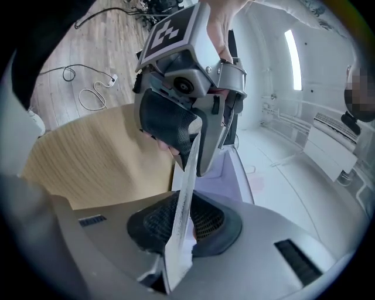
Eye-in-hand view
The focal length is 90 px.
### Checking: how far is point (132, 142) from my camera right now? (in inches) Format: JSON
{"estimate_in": 6.5}

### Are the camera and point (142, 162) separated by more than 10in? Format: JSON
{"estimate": false}

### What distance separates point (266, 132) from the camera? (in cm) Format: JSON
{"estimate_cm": 230.0}

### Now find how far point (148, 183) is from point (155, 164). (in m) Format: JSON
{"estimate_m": 0.058}

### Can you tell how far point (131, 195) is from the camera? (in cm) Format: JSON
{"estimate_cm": 13.9}

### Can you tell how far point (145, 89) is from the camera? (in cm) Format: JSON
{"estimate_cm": 9.9}

